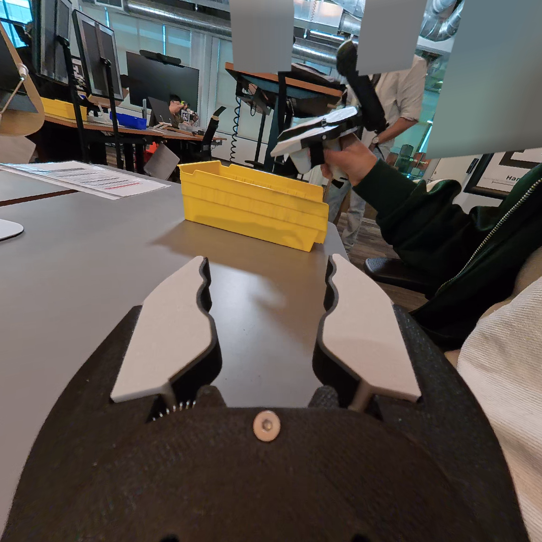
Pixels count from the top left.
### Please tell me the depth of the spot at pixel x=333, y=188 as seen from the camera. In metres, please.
1.922

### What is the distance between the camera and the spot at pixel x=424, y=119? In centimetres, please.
466.6

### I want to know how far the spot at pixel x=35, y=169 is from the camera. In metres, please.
0.531

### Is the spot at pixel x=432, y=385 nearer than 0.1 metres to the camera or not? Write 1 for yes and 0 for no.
1

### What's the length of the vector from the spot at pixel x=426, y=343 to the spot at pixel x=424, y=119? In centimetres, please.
636.4

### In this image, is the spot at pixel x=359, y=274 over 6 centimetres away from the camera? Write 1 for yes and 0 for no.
1

